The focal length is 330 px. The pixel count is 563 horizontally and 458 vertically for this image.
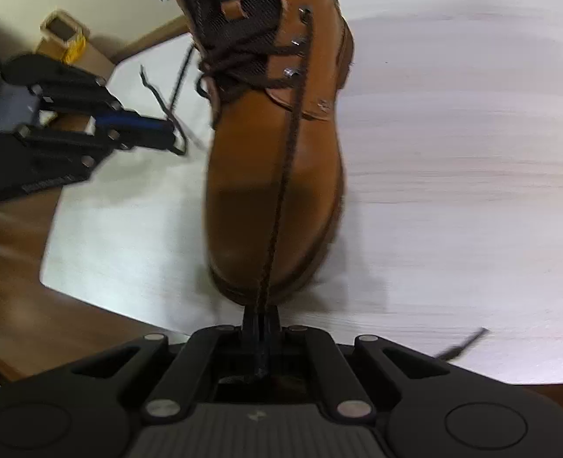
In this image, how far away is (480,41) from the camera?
172mm

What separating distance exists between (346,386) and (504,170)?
0.15 metres

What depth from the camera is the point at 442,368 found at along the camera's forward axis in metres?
0.07

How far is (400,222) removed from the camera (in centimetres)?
16.8

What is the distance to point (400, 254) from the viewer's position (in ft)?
0.54

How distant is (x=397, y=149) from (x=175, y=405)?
0.572 feet

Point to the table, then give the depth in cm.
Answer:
(475, 160), 15.7 cm

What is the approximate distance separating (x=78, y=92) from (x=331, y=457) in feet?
0.81

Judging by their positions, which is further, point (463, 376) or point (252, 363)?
point (252, 363)

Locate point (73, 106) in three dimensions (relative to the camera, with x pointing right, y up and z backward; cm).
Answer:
(-14.5, 8.9, -18.5)

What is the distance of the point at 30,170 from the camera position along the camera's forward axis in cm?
14.7

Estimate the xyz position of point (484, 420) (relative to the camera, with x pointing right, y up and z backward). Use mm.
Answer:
(39, -35, -44)

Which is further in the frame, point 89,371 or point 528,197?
point 528,197

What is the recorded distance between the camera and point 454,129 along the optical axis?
0.547ft

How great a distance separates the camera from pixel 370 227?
17.5 cm

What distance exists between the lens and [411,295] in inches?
6.11

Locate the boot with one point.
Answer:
[279,126]

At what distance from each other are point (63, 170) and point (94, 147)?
0.02 metres

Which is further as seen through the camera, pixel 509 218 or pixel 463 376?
pixel 509 218
